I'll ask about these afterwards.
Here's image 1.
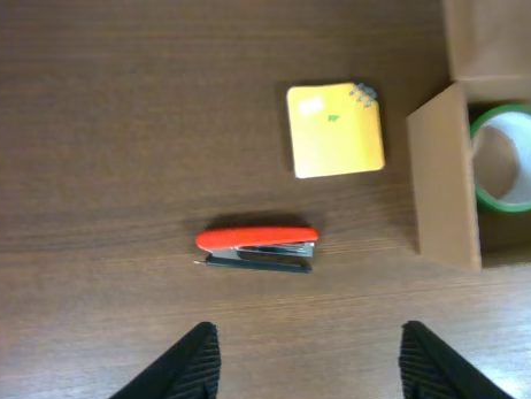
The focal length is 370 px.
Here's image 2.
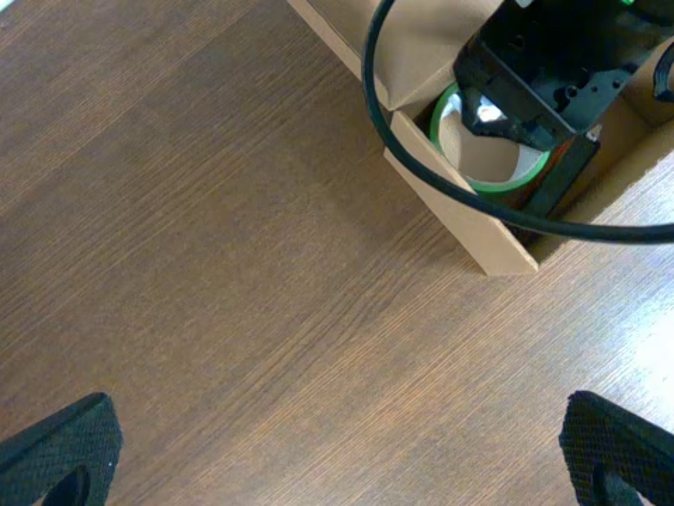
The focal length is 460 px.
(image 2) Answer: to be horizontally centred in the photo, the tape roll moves left.
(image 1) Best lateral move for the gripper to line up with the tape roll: right.
